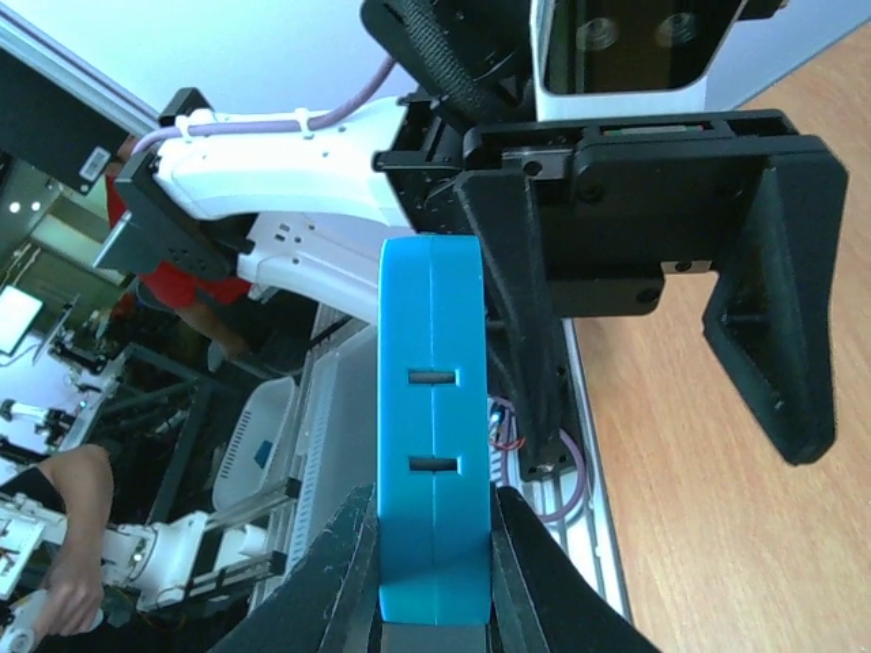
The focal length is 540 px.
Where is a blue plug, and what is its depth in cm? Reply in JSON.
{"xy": [432, 449], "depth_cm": 7.7}
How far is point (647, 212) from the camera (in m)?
0.164
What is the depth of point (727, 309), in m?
0.172
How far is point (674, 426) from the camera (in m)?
0.450
